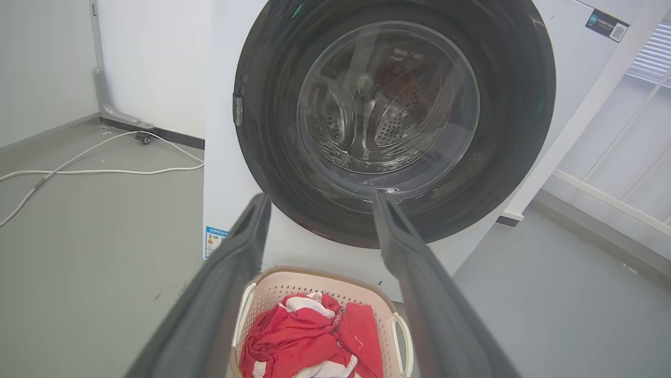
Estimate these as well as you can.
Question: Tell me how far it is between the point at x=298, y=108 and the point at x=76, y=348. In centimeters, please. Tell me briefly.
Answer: Looks like 60.6 cm.

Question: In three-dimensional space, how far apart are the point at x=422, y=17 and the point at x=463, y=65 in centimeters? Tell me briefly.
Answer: About 9.5 cm, straight-line.

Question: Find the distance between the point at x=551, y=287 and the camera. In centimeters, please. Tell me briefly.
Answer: Looks like 95.2 cm.

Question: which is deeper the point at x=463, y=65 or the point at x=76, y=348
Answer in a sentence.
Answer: The farther one is the point at x=76, y=348.

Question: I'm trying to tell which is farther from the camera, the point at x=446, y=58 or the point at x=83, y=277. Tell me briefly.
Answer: The point at x=83, y=277, I'd say.

